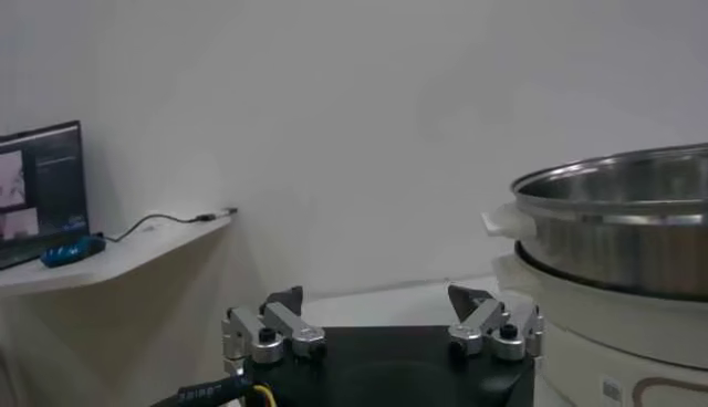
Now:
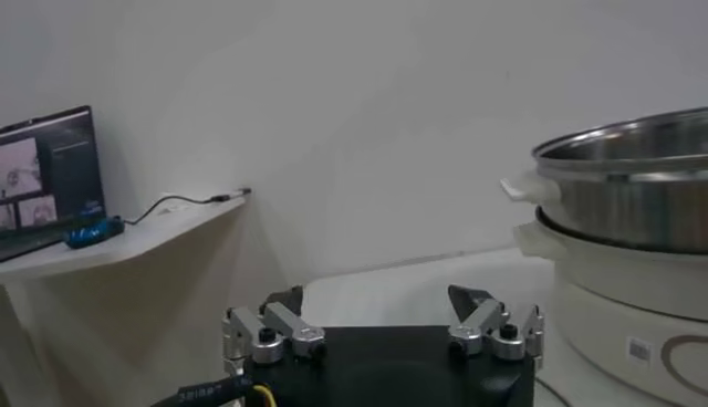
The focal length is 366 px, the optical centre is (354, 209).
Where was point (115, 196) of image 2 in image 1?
[99, 212]
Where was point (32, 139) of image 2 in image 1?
[19, 152]
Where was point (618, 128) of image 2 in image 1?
[595, 163]
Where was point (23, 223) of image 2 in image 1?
[5, 237]
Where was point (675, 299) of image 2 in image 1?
[646, 340]
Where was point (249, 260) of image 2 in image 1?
[233, 280]
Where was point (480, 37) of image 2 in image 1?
[467, 67]
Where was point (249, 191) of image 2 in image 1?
[235, 211]
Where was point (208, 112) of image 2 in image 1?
[198, 131]
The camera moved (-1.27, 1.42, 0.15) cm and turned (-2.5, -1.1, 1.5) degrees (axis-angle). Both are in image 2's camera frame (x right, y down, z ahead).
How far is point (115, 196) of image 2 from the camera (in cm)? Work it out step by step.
Same point in image 1: (99, 212)
Lens distortion: small
Corrected for the turn = (99, 212) rotated by (2.5, 1.1, -1.5) degrees = (109, 203)
Disparity in y = 203 - 196 = 7 px, too small to triangulate
Depth by eye ~ 81.7 cm
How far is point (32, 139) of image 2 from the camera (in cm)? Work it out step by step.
Same point in image 1: (19, 152)
Lens distortion: small
Corrected for the turn = (19, 152) rotated by (2.5, 1.1, -1.5) degrees = (28, 145)
Disparity in y = 145 - 139 = 6 px, too small to triangulate
Depth by eye ~ 77.5 cm
